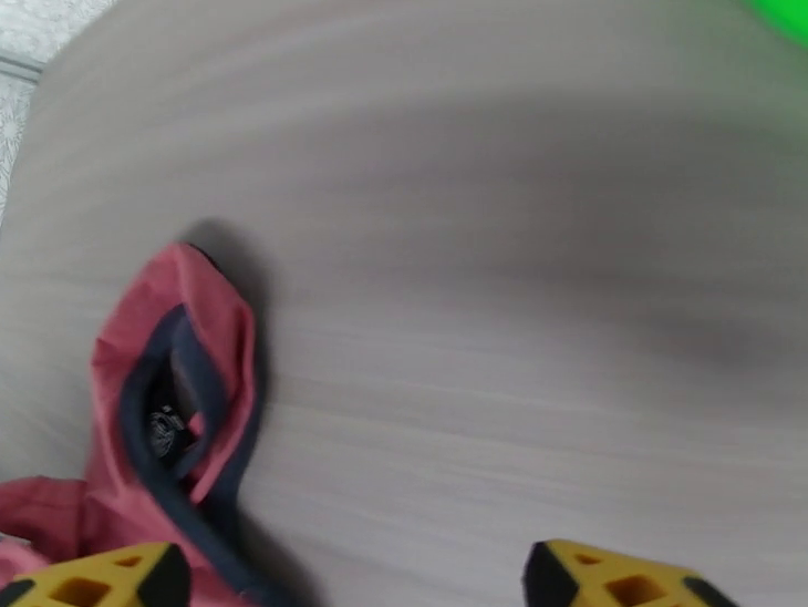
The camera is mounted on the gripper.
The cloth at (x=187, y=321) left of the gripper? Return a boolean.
True
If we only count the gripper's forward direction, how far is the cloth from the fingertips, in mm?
133 mm from the fingertips.
